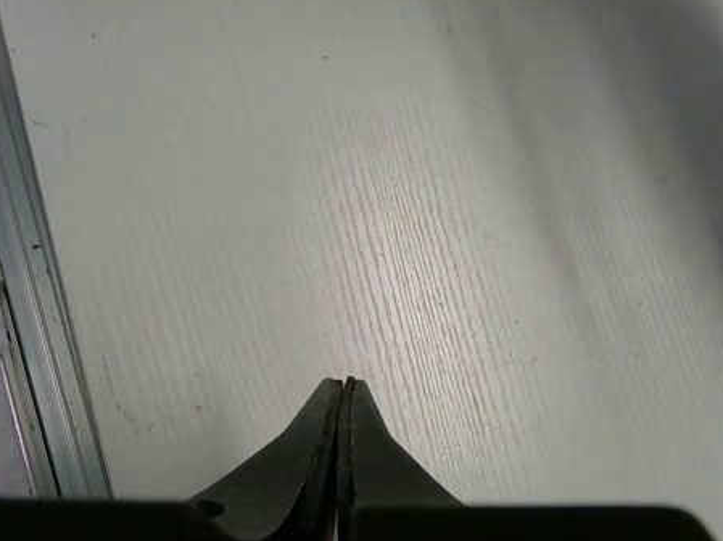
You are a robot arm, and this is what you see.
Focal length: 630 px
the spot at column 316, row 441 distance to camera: 4.0 inches
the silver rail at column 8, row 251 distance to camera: 10.2 inches
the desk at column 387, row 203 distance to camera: 11.3 inches
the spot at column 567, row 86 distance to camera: 12.2 inches
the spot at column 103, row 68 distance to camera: 11.2 inches
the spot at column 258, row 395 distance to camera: 10.3 inches
